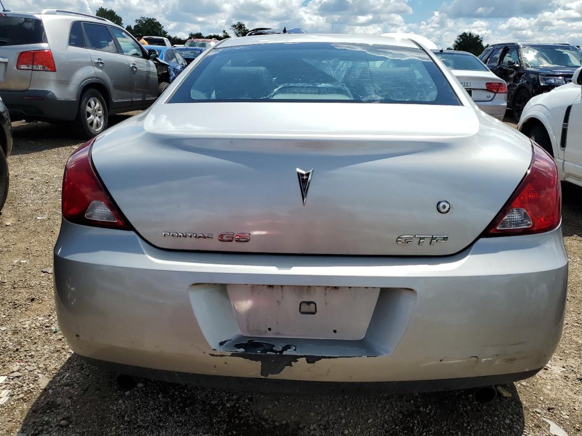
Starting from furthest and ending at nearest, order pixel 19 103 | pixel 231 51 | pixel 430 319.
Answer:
1. pixel 19 103
2. pixel 231 51
3. pixel 430 319

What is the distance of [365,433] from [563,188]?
4.91 metres

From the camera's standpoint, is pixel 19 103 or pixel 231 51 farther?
pixel 19 103

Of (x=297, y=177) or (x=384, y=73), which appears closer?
(x=297, y=177)

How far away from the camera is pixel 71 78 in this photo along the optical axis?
742cm

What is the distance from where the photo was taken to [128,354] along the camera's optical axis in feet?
5.96

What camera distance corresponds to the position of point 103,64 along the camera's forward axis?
818 centimetres

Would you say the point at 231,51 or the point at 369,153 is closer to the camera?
the point at 369,153

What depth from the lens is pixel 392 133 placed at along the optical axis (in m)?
1.77

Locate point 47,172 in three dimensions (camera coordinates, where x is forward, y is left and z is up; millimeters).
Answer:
(6152, 2731, 515)

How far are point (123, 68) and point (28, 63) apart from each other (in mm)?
1975

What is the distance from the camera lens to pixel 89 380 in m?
2.43

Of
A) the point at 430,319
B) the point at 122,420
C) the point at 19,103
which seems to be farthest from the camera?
the point at 19,103

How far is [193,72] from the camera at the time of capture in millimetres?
2610

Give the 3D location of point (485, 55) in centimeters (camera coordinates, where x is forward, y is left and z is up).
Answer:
(1298, -469, 392)

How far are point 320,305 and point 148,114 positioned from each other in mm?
1082

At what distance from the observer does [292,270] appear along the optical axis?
1666 millimetres

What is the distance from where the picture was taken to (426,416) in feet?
7.23

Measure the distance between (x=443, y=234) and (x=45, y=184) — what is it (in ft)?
16.4

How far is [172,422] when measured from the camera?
85.5 inches

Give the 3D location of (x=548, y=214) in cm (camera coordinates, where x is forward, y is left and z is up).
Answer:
(179, -86, 1)

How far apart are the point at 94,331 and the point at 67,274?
0.68 ft

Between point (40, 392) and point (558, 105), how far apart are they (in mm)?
4890
